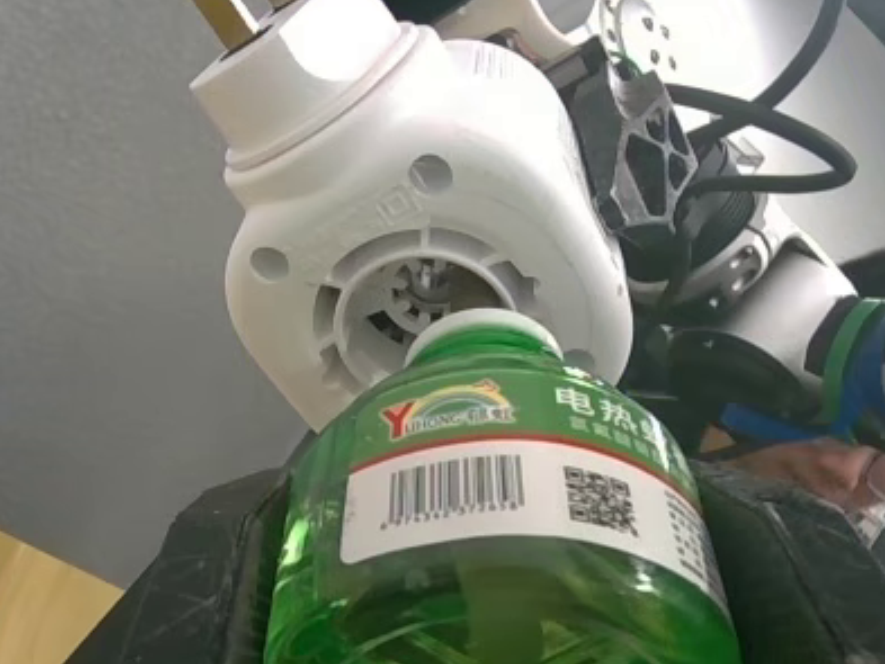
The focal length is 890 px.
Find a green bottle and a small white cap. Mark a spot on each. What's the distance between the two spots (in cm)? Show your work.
Green bottle: at (498, 631), depth: about 7.0 cm
Small white cap: at (480, 316), depth: about 10.3 cm
Difference across the image: about 2.9 cm
Depth difference = 10.3 - 7.0 = 3.3 cm
Straight-line distance = sqrt(difference across the image^2 + depth difference^2) = sqrt(2.9^2 + 3.3^2) = 4.4 cm
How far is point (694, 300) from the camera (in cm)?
32.2
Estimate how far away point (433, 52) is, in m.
0.122
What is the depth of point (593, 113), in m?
0.171
